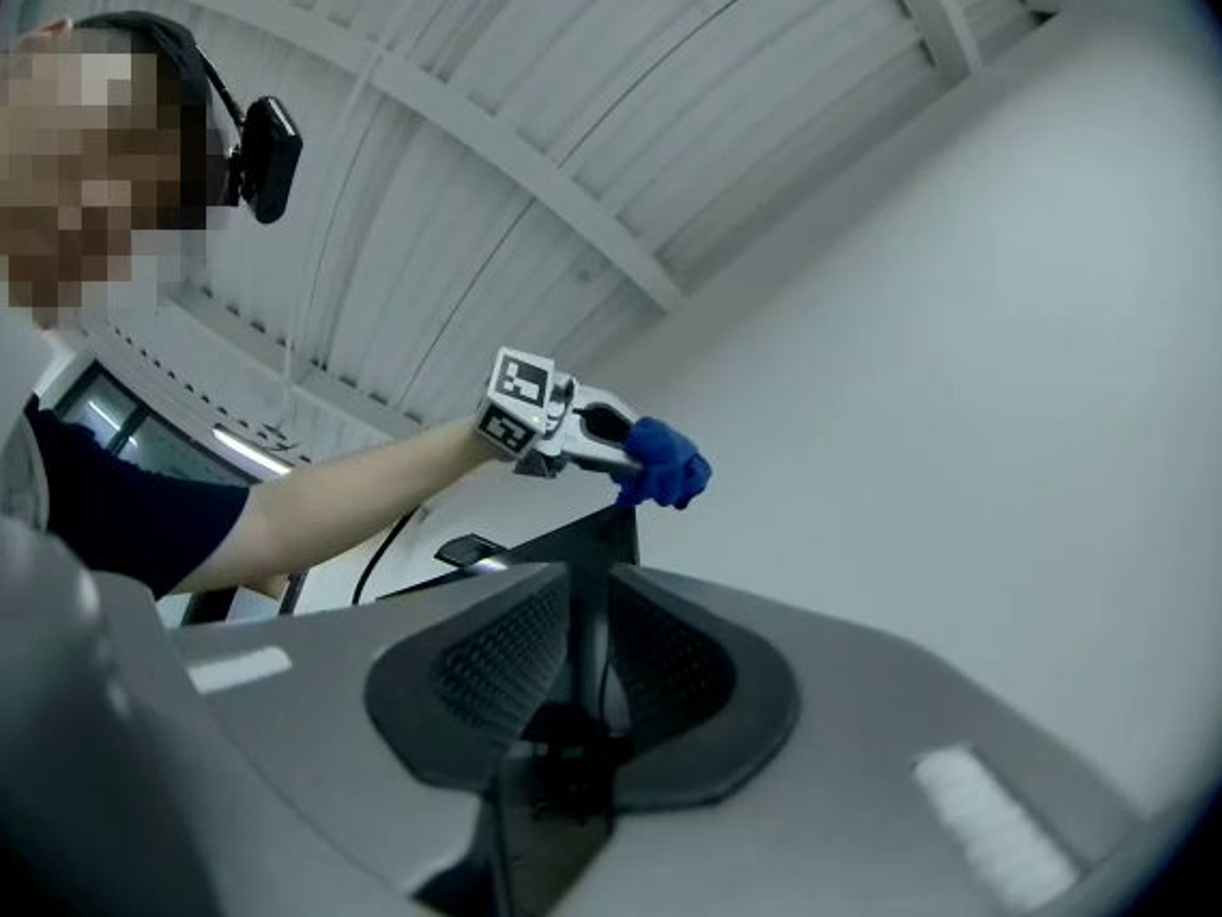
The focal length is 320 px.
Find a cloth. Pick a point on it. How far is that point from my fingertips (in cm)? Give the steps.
Where the fingertips would meet: at (568, 565), depth ≈ 10.7 cm
Cloth: at (677, 473), depth ≈ 33.0 cm
Ahead = object depth − fingertip depth = 33.0 − 10.7 = 22.3 cm
Right of the fingertips ≈ 10.0 cm
Down from the fingertips ≈ 1.1 cm
Straight-line distance = √(ahead² + right² + down²) = √(22.3² + 10.0² + 1.1²) = 24.5 cm
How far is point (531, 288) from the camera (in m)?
1.45
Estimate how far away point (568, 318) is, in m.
1.56
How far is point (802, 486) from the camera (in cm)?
61.1
